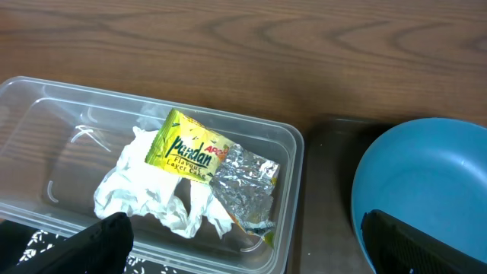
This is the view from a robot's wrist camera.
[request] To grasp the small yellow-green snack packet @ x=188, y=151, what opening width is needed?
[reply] Around 64 mm
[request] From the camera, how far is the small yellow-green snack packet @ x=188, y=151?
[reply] Around 241 mm
